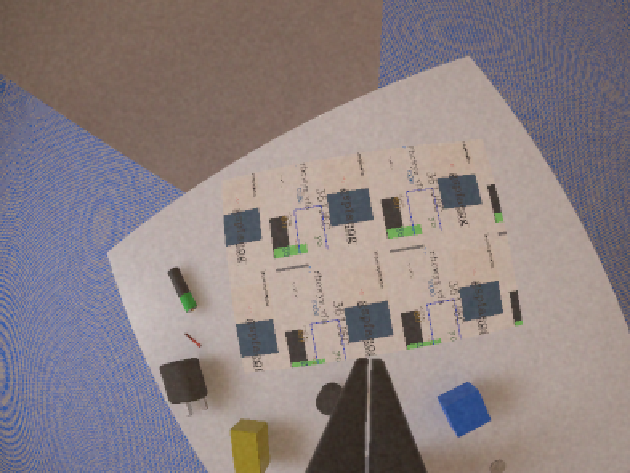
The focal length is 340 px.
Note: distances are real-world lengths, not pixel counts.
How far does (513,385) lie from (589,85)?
162.9 cm

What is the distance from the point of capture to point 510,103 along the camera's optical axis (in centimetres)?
115.3

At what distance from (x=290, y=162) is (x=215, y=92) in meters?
0.31

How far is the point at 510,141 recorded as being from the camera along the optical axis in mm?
330

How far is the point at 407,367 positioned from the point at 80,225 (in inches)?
64.46

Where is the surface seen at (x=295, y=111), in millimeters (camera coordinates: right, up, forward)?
(-51, 285, 739)

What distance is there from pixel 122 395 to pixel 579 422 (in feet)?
5.07

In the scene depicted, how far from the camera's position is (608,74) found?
3.640 ft

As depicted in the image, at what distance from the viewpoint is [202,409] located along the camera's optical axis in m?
0.32

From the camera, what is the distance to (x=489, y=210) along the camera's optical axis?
32.0 cm

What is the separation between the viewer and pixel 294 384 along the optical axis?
12.58 inches

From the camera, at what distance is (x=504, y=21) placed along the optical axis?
1240mm

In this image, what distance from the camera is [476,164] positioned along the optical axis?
0.33m

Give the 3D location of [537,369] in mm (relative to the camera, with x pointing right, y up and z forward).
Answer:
(231, -139, 279)
